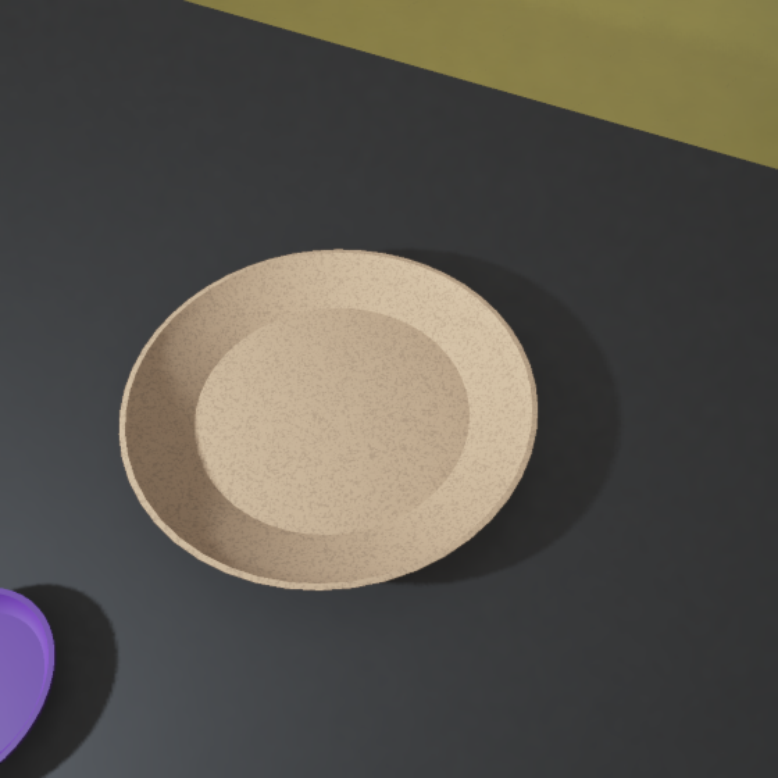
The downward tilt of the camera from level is 53 degrees.
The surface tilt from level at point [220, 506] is 27 degrees.
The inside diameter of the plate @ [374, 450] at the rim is 26.0 cm.
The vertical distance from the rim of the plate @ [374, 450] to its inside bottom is 2.2 cm.
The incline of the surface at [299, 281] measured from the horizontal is 29 degrees.
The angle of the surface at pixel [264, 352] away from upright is 90 degrees.
